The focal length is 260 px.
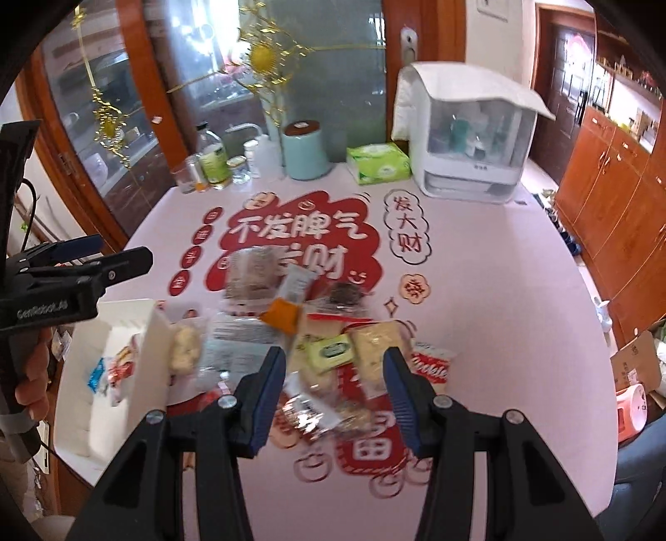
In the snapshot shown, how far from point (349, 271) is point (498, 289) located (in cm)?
26.2

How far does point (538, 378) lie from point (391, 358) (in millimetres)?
346

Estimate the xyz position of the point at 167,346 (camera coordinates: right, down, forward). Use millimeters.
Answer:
(-260, 94, 331)

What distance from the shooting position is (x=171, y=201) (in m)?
0.646

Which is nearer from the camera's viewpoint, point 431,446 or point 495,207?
point 431,446

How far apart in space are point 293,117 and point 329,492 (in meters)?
0.783

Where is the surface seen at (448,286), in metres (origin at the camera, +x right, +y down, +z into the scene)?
(0.186, 0.000, 0.384)

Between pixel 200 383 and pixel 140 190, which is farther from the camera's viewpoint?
pixel 140 190

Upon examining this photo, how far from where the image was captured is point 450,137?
398 mm

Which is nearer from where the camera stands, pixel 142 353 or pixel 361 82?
pixel 142 353

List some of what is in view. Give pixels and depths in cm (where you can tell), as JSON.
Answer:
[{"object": "yellow bag", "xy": [374, 349], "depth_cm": 30.2}, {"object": "white tray", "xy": [150, 353], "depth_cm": 28.5}, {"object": "cardboard box", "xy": [637, 366]}, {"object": "red snack bag", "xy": [123, 362], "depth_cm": 29.2}, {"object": "white cabinet-like appliance", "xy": [466, 137], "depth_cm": 39.3}, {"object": "green packet", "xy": [331, 351], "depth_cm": 31.3}]

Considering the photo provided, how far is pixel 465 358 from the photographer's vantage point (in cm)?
31.5

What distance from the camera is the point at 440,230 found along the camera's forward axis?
1.506 ft

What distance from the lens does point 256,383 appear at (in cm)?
9.3

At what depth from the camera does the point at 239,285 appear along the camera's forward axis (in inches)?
14.77

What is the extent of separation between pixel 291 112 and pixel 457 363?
0.679 m

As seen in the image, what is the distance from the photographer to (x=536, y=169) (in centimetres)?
195.2

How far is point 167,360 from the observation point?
0.325 meters
